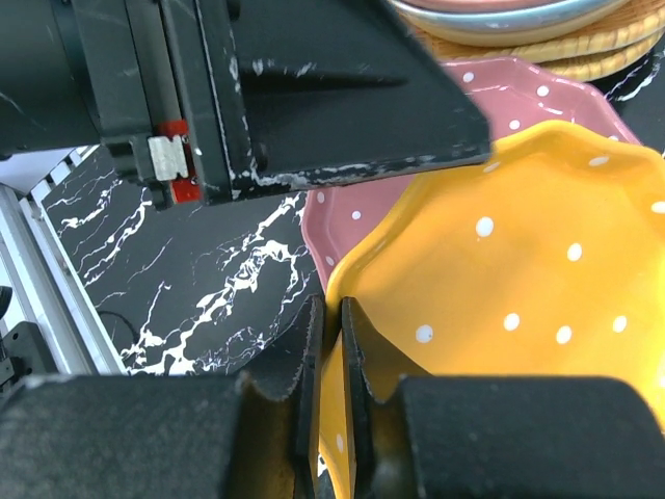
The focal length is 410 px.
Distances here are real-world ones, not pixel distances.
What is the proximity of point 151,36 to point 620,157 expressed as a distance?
0.537 feet

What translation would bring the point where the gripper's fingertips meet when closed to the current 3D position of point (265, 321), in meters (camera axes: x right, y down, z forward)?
(-0.050, 0.030, 0.146)

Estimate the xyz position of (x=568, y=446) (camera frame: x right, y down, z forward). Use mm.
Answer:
(18, 15, 30)

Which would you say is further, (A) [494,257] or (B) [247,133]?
(A) [494,257]

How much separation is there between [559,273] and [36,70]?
0.595 ft

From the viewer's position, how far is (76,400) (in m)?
0.032

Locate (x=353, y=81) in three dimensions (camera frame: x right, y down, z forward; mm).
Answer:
(4, -42, 99)

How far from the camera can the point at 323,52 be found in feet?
0.311

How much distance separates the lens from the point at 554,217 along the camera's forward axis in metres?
0.159

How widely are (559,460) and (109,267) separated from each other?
0.393 m

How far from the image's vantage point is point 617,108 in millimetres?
269

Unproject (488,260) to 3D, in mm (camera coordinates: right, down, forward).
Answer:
(59, 3, 158)

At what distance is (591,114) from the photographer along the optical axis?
0.235 m

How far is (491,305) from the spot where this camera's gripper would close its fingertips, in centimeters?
6.3

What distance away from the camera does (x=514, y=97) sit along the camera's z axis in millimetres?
256

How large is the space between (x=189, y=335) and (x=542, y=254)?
0.253 m

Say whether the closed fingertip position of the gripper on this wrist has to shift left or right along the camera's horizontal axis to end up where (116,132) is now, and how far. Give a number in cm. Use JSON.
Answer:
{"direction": "left", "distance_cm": 4.7}

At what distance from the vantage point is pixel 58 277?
1.243 ft

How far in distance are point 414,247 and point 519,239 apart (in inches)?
1.68

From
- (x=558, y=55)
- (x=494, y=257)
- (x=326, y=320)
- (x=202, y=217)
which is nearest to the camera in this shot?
(x=326, y=320)

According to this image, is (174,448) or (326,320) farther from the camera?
(326,320)

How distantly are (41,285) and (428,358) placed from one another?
38.4cm

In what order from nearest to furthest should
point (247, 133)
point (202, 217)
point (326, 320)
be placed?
point (247, 133), point (326, 320), point (202, 217)

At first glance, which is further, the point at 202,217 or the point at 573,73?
the point at 202,217

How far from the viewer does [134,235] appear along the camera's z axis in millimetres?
361

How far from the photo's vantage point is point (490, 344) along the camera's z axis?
159 millimetres

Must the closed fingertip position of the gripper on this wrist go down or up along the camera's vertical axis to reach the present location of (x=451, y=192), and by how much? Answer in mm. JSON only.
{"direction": "up", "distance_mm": 43}
